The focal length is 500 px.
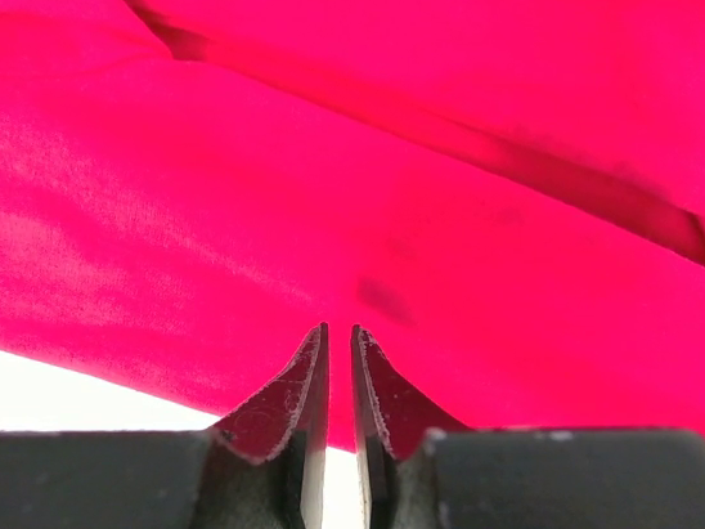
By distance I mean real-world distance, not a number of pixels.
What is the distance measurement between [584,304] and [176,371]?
0.138 m

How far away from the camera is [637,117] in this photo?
149mm

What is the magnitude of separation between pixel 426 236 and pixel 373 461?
9.6 cm

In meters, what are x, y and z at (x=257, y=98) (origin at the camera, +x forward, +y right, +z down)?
(0.151, -0.028, -0.050)

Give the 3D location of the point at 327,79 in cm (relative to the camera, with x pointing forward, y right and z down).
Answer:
(15.3, -0.8, -5.6)

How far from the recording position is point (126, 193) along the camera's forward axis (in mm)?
156

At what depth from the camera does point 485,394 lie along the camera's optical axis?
17.1 centimetres

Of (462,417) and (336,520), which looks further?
(336,520)

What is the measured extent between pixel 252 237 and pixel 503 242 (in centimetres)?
7.9

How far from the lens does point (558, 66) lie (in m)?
0.152

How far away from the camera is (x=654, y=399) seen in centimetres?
17.1

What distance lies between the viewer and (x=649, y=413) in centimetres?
17.1

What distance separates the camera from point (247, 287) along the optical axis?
6.46 inches

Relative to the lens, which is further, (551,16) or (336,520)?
(336,520)

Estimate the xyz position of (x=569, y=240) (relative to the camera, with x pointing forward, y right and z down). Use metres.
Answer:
(0.156, 0.067, -0.008)

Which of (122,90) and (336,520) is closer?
(122,90)

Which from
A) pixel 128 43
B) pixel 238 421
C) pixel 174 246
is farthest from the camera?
pixel 174 246

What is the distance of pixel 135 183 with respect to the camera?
0.155 meters

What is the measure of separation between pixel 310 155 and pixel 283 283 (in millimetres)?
42

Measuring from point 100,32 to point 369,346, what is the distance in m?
0.113

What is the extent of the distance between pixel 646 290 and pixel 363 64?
0.113 metres

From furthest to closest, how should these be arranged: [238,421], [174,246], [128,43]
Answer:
[174,246]
[128,43]
[238,421]

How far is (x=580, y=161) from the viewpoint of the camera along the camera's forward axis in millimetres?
154
